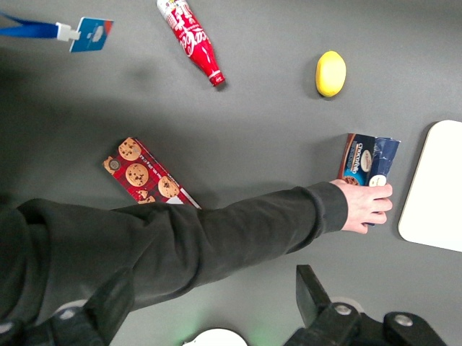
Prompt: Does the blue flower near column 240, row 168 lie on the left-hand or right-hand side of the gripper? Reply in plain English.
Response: I can't tell, because I don't see any blue flower.

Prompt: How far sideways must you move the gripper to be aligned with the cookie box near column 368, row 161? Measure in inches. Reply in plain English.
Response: Seen from the wrist camera, the cookie box near column 368, row 161 is offset from the fingertips by 9.5 inches right.

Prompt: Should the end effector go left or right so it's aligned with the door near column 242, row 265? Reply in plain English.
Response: I don't see any door in this image.

